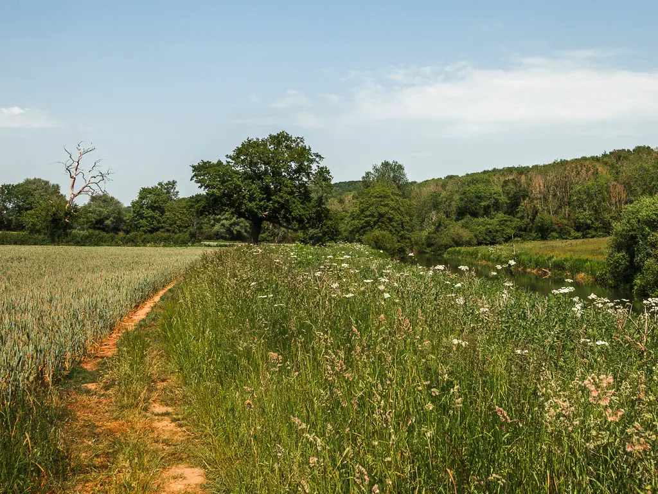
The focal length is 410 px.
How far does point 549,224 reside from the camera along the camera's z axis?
7694cm

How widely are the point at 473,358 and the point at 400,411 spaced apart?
0.70m

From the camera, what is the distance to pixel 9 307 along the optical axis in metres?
7.90

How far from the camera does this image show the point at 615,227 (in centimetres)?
2888

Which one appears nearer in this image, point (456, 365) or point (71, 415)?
point (456, 365)

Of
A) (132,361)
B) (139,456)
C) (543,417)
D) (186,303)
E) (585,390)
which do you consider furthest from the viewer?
(186,303)

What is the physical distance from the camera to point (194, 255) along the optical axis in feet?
101

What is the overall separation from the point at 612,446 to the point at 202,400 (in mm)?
4136

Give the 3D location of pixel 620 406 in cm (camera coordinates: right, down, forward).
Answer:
(188, 103, 263)

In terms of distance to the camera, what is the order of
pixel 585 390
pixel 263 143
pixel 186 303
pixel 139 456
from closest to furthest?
pixel 585 390 < pixel 139 456 < pixel 186 303 < pixel 263 143

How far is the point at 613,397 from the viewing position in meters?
2.07

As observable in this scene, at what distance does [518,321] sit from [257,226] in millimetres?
37529

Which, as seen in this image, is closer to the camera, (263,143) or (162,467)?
(162,467)

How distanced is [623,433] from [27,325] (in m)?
7.74

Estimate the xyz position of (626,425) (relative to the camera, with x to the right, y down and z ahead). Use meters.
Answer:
(1.85, 1.11, 2.54)

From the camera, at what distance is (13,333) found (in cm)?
593

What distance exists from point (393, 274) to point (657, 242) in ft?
82.9

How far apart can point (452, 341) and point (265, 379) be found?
183cm

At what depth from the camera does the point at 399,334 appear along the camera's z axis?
3551 millimetres

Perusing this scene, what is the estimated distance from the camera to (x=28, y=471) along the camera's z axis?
3.26 metres

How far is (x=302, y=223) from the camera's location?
4262cm

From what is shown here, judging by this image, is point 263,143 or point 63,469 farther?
point 263,143

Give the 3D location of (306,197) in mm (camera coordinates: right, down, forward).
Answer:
(-2357, -5226, 43281)
